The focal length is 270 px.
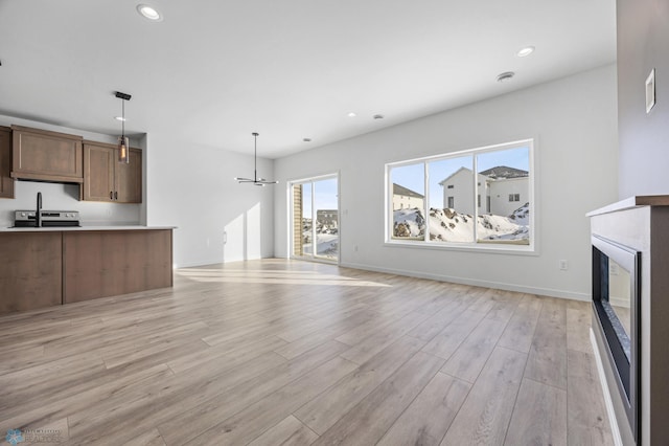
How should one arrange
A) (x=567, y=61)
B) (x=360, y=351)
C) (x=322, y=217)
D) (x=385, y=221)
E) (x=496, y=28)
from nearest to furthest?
1. (x=360, y=351)
2. (x=496, y=28)
3. (x=567, y=61)
4. (x=385, y=221)
5. (x=322, y=217)

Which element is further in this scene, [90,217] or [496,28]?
[90,217]

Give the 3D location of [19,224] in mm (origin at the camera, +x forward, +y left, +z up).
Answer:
(4480, 5325, -26)

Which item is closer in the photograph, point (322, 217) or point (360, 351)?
point (360, 351)

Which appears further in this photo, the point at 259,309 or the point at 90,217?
the point at 90,217

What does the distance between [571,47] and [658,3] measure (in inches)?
72.1

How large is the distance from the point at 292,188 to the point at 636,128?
21.2 ft

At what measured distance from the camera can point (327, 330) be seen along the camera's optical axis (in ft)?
7.97

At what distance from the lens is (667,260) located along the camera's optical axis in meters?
0.74

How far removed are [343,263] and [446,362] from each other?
414 cm

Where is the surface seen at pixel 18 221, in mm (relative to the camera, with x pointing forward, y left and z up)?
(4496, 5361, 27)

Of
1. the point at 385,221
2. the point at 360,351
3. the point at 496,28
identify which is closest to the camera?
the point at 360,351

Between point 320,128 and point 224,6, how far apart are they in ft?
9.98

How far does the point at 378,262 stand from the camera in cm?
530

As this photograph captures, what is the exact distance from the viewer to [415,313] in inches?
112

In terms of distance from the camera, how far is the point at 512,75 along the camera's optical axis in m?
3.29

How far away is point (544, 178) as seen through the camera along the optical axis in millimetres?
3480

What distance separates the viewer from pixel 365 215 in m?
5.53

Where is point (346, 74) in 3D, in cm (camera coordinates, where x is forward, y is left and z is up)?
(330, -15, 184)

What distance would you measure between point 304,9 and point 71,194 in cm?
559

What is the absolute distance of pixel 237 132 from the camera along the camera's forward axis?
17.8 ft

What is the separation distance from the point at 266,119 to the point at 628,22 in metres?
4.40

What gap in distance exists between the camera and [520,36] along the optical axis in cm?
259
